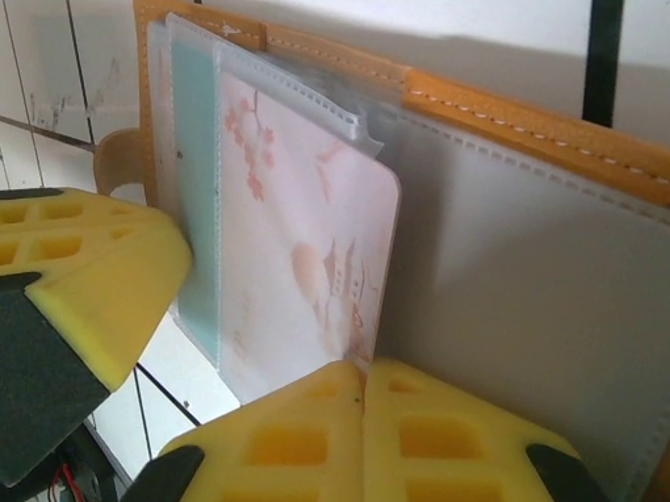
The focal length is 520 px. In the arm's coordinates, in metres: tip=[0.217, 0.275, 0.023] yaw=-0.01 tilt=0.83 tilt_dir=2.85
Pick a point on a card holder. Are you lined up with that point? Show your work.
Card holder: pixel (566, 246)
Where the gripper would land if it went straight down: (393, 372)
Gap right in the image ~ 0.031 m
Gap up in the image ~ 0.033 m
Image right, in the arm's axes = (cos(yaw), sin(yaw)) = (cos(-0.01), sin(-0.01)) = (1.000, -0.010)
Image up, in the arm's axes = (-sin(yaw), cos(yaw)) = (0.010, 1.000)
Move = gap right * image right + gap up * image up = 0.031 * (1.000, -0.010) + 0.033 * (0.010, 1.000) = (0.031, 0.033) m
New position = tip + move = (0.217, 0.275) + (0.031, 0.033) = (0.248, 0.308) m
Length of the move = sqrt(0.031**2 + 0.033**2) = 0.045 m
Lined up (within 0.02 m)? 0.045 >= 0.02, so no
